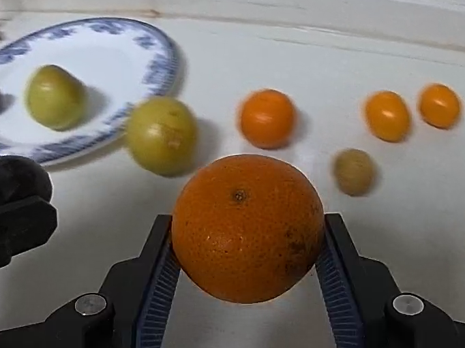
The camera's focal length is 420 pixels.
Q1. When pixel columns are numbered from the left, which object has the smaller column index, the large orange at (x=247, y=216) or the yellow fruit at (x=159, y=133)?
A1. the yellow fruit

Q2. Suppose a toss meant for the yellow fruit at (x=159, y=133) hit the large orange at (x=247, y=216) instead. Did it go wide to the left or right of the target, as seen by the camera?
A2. right

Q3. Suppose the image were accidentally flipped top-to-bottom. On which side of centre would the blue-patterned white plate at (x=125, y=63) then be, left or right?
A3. left

